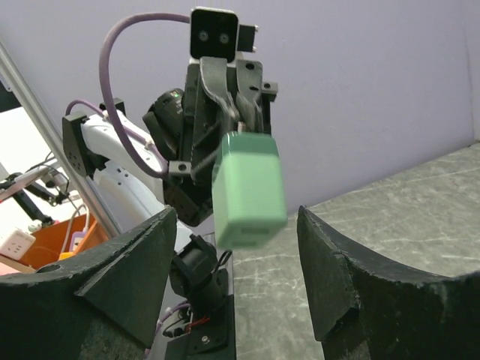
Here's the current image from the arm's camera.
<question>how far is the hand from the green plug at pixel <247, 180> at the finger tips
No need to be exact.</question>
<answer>The fingertips are 3cm from the green plug at pixel <247, 180>.</answer>
